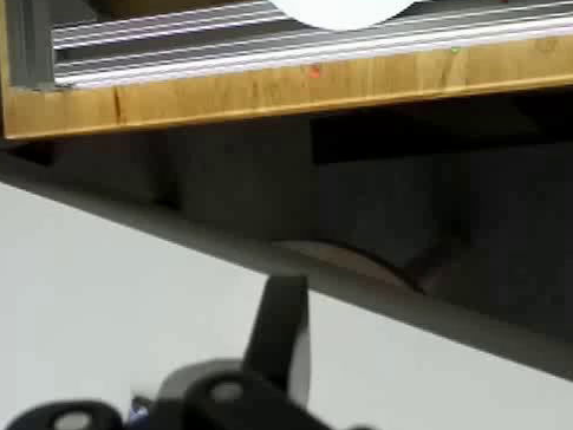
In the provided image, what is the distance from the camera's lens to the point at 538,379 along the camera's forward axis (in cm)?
51.2

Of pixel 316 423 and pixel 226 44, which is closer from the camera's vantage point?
pixel 316 423

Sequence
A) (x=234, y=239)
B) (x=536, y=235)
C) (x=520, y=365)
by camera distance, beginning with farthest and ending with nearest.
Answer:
(x=536, y=235) > (x=234, y=239) > (x=520, y=365)

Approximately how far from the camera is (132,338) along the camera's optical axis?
619mm

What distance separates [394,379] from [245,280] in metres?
0.120

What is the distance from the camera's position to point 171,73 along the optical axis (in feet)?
2.231

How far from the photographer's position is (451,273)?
4.701ft

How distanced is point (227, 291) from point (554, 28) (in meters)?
0.285

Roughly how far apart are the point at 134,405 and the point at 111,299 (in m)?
0.076

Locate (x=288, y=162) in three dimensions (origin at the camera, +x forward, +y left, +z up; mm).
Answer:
(1541, -6, 93)

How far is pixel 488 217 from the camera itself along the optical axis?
4.621ft

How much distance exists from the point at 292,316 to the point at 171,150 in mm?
1506

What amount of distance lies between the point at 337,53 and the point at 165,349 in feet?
0.792

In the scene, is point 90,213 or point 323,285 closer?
point 323,285

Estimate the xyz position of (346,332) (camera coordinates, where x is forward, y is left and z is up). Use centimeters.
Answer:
(55.7, -3.9, -7.6)

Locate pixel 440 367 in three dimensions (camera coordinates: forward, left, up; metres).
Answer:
(0.535, -0.096, -0.096)

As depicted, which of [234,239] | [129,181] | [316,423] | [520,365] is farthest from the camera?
[129,181]

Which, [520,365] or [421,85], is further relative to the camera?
[421,85]

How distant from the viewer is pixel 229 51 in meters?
0.652

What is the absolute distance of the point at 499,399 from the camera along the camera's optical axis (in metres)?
0.522

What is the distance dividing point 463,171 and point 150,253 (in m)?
0.904

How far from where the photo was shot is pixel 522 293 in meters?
1.390

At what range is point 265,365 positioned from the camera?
127 millimetres
